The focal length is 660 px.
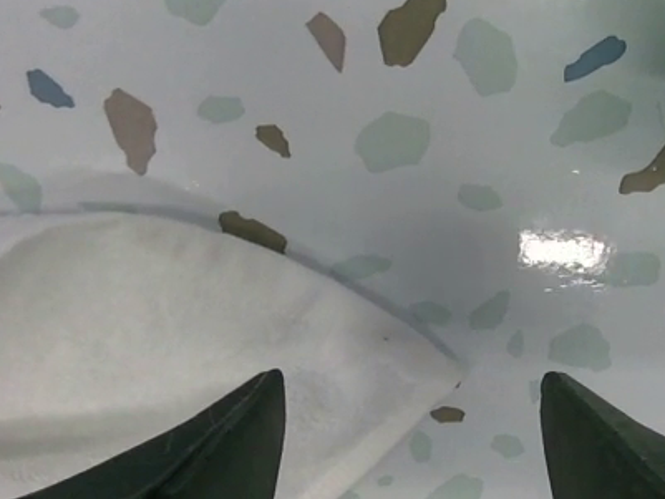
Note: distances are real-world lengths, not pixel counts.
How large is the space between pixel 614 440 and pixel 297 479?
13.3 cm

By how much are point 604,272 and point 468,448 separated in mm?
70

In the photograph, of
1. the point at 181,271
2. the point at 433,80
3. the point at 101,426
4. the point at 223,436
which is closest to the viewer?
the point at 223,436

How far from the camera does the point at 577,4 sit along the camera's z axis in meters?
0.15

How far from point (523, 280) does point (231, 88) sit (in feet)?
0.30

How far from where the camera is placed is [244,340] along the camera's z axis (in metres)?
0.19

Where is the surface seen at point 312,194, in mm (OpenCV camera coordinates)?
(-5, -14, 177)

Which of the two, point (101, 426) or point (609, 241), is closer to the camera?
point (609, 241)

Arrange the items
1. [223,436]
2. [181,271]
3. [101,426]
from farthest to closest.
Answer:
[101,426] > [181,271] > [223,436]

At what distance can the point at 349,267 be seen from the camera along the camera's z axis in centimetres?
18.3

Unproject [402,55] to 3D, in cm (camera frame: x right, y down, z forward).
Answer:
(1.7, -4.7, 16.3)

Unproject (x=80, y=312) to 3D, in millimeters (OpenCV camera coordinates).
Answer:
(-71, 18, 194)

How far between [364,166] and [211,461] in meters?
0.10

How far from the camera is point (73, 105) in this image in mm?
175

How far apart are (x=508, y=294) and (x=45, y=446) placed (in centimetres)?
15.1

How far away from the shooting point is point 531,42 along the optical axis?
159mm

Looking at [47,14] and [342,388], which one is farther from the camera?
[342,388]

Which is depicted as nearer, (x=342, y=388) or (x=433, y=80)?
(x=433, y=80)

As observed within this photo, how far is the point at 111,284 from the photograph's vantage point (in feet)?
0.62

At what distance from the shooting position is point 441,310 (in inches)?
7.24

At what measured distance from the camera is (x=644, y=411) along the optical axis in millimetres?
188

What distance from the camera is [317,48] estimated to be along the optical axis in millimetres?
165

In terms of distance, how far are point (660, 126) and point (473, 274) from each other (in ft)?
0.20
